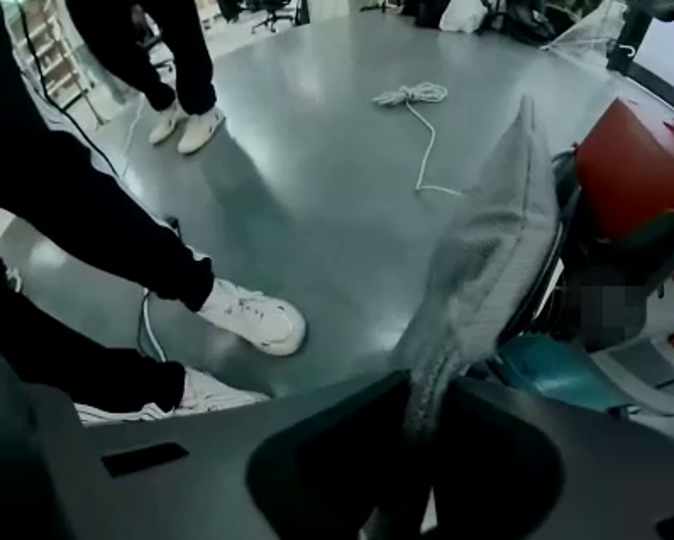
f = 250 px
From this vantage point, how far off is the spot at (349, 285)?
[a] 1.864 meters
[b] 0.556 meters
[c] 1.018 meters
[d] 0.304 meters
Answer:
b
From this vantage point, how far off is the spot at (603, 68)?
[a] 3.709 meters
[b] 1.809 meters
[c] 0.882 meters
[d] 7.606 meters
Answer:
c
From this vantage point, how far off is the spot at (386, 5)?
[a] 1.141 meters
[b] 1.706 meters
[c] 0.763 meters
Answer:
b
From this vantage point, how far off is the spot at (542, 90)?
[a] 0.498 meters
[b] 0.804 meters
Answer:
b
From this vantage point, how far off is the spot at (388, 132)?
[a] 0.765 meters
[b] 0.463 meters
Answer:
a
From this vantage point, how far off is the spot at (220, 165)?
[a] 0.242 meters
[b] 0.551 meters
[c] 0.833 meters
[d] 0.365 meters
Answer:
c
